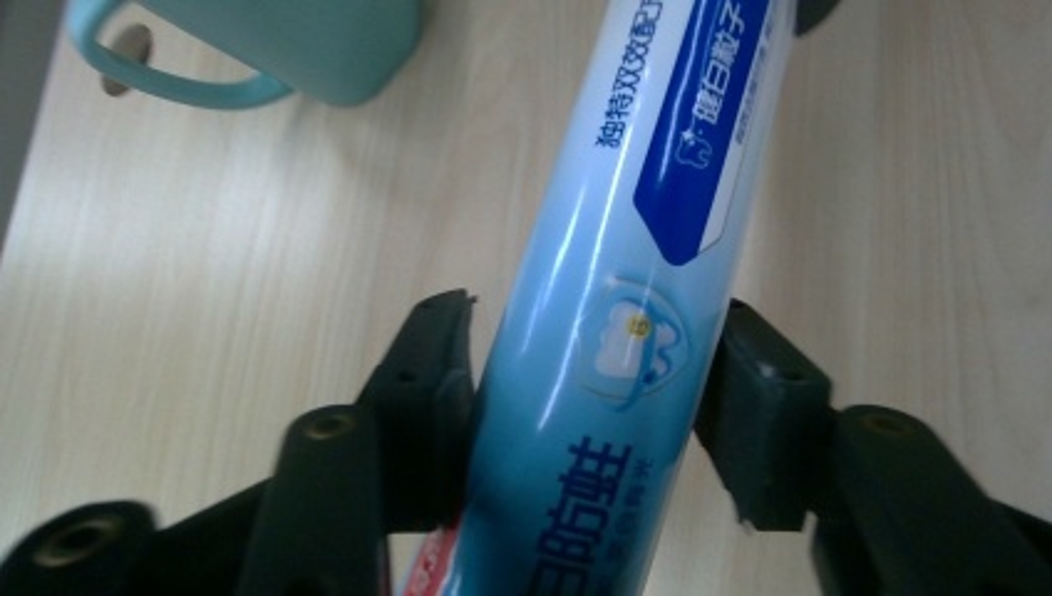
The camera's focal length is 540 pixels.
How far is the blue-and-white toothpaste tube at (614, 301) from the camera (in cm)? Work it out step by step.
Actual size ~ 3.0 cm
Opposite edges: (522, 269), (717, 337)
Size in the image = sqrt((717 - 522)**2 + (337 - 269)**2) = 207 px
Distance = focal length * actual size / size in the image = 540 * 3.0 / 207 = 7.8 cm
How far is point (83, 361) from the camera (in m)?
0.30
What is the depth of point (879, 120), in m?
0.17
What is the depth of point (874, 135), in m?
0.17
